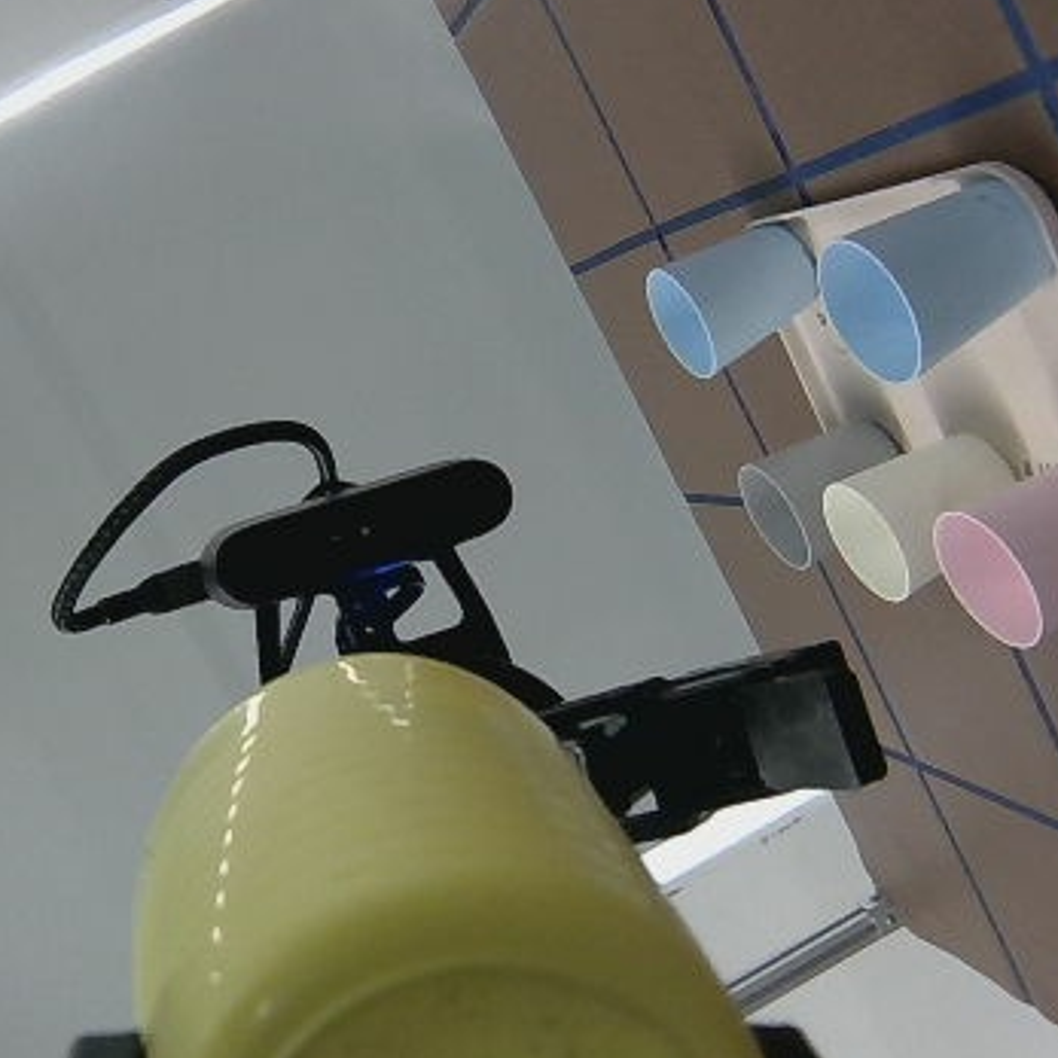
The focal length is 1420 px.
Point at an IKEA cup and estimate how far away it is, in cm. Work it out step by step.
Location: (724, 297)
Endpoints: (714, 246), (757, 343)
Apparent span = √((757 - 714)² + (343 - 246)²) = 106 px
Physical span ≈ 6.6 cm
Depth = focal length × physical span / apparent span = 1420 × 6.6 / 106 = 88.4 cm
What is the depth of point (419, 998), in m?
0.120
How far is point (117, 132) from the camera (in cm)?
236.4
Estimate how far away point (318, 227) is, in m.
2.426
